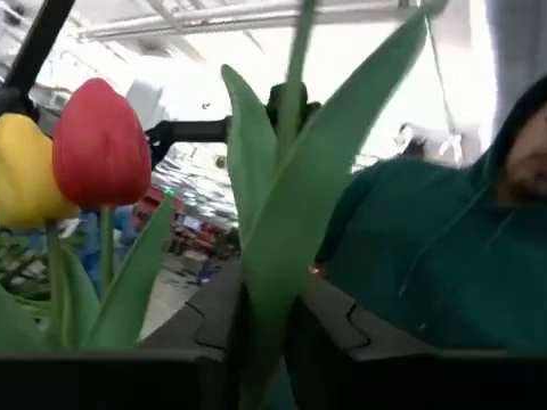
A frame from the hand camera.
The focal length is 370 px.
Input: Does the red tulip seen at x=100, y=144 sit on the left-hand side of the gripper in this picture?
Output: Yes.
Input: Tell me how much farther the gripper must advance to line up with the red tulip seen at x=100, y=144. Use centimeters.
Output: Around 2.8 centimeters forward.
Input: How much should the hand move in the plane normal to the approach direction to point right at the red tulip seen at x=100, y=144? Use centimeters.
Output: Move 5.3 centimeters left and 3.3 centimeters up.
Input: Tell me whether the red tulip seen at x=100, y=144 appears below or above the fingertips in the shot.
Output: In the shot, the red tulip seen at x=100, y=144 is above the fingertips.
